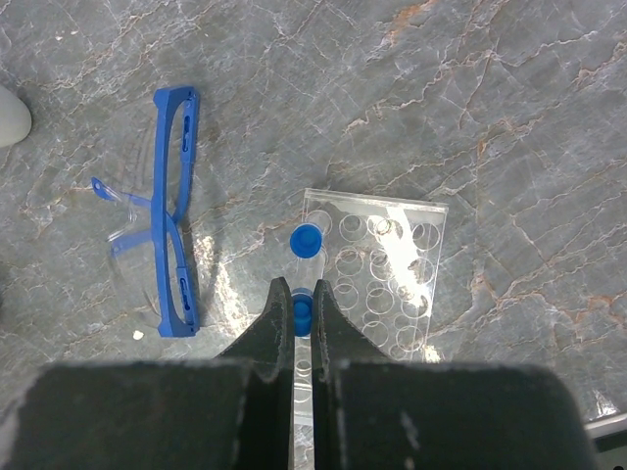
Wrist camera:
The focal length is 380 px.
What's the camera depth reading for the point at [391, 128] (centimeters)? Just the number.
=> 22.9
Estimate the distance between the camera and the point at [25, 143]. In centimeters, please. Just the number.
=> 24.4
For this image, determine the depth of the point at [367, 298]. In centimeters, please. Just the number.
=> 24.0
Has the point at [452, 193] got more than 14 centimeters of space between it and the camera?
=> Yep
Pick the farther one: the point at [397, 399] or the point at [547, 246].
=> point at [547, 246]
